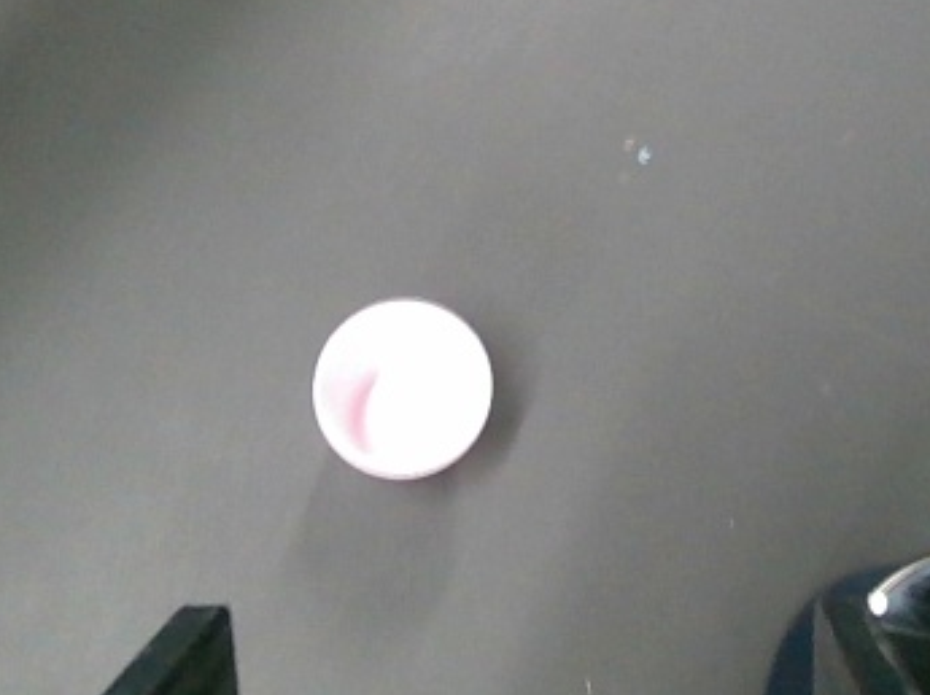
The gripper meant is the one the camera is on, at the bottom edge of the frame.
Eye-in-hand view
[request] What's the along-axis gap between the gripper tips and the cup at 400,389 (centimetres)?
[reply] Approximately 33.4 centimeters.
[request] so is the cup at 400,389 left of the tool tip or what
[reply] yes
